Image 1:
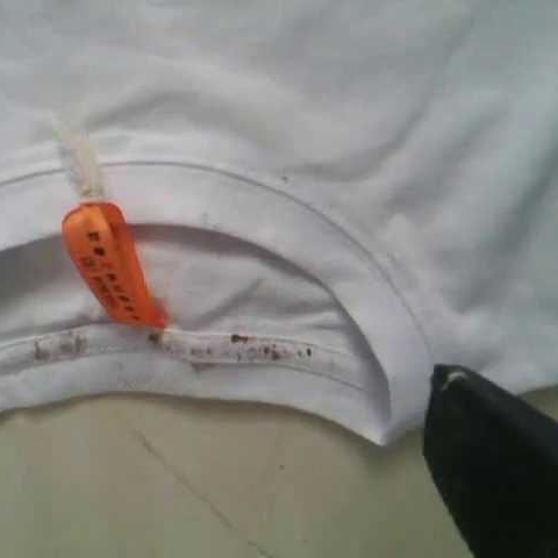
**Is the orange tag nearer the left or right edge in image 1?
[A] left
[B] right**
[A] left

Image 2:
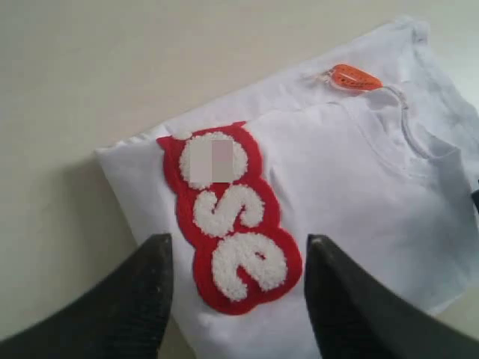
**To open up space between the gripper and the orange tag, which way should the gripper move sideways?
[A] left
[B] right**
[A] left

